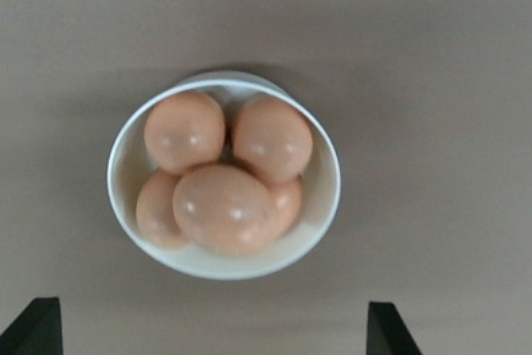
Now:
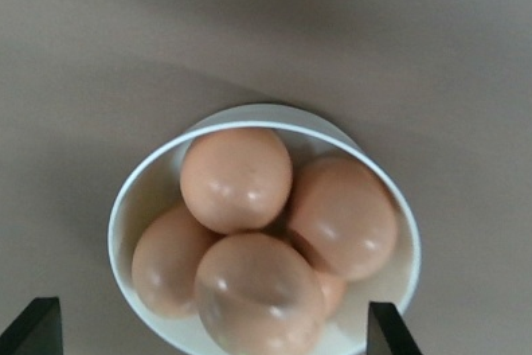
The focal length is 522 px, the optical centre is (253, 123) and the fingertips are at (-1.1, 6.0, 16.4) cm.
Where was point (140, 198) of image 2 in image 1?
[127, 168]
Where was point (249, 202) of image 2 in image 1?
[193, 145]
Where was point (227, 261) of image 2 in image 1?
[190, 189]
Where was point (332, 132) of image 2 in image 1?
[252, 80]
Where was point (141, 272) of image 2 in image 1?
[145, 223]
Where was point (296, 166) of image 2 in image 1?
[227, 112]
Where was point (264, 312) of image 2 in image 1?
[227, 217]
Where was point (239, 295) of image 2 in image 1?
[206, 210]
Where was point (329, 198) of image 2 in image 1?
[256, 126]
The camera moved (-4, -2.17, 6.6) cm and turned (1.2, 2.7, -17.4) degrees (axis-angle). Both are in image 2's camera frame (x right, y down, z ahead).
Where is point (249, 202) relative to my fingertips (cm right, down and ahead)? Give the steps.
Same point in image 1: (193, 145)
Lens distortion: small
Without the rotation = (193, 145) rotated by (-1.2, -2.7, 17.4) degrees = (163, 133)
Shift in x = 163 − 249 = -86 px
Pixels from centre = 163 − 253 = -90 px
Depth = (focal length × move right − pixels from centre × move ahead) ÷ shift = (522 × (-4) − (-90) × 6.6) ÷ (-86) = (-2088 − (-594)) ÷ (-86) = -1494 ÷ (-86) = 17.4 cm
Right of the camera = (x − centre x) × depth ÷ focal length = (249 − 253) × 17.4 ÷ 522 = -0.1 cm
Down from the camera = (y − centre y) × depth ÷ focal length = (202 − 123) × 17.4 ÷ 522 = 2.6 cm
From the fingertips = (right, down, depth) − fingertips = (-0.1, 2.6, 17.4) − (-1.1, 6.0, 16.4) = (1.0, -3.4, 1.0) cm
If I closed now, would that point be between the fingertips? no
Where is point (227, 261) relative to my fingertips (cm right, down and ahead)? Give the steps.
Same point in image 1: (190, 189)
Lens distortion: small
Without the rotation = (190, 189) rotated by (-1.2, -2.7, 17.4) degrees = (146, 175)
Shift in y = 175 − 261 = -86 px
Pixels from centre = 175 − 123 = 52 px
Depth = (focal length × move down − pixels from centre × move ahead) ÷ shift = (522 × (-2.17) − 52 × 6.6) ÷ (-86) = (-1132.74 − 343.2) ÷ (-86) = -1475.94 ÷ (-86) = 17.2 cm
Right of the camera = (x − centre x) × depth ÷ focal length = (227 − 253) × 17.2 ÷ 522 = -0.9 cm
Down from the camera = (y − centre y) × depth ÷ focal length = (261 − 123) × 17.2 ÷ 522 = 4.5 cm
From the fingertips = (right, down, depth) − fingertips = (-0.9, 4.5, 17.2) − (-1.1, 6.0, 16.4) = (0.2, -1.5, 0.8) cm
If I closed now, would that point be between the fingertips? maybe
